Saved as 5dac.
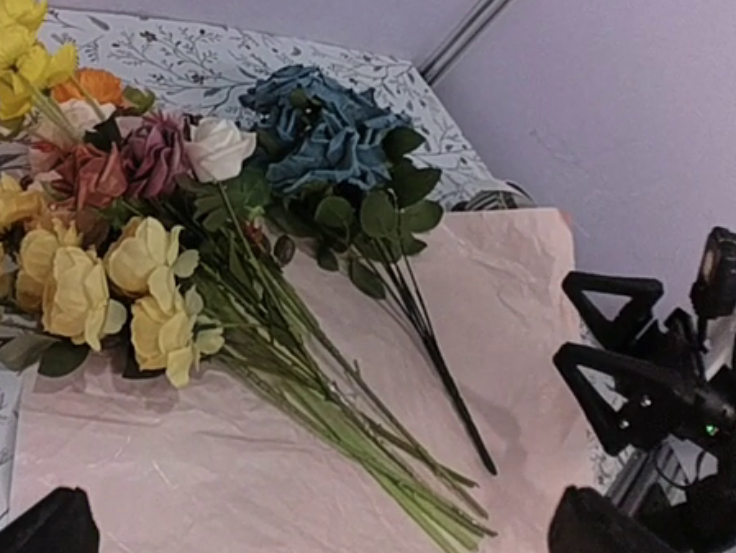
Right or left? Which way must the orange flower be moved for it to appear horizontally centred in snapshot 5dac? Right
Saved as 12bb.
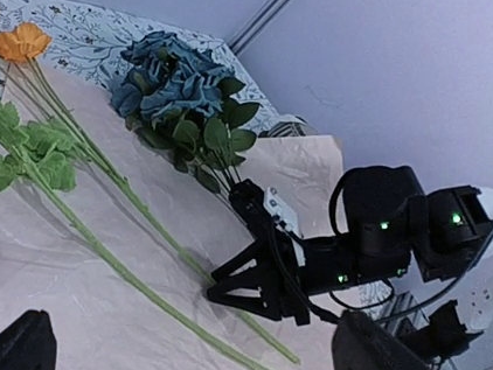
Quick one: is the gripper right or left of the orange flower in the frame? Right
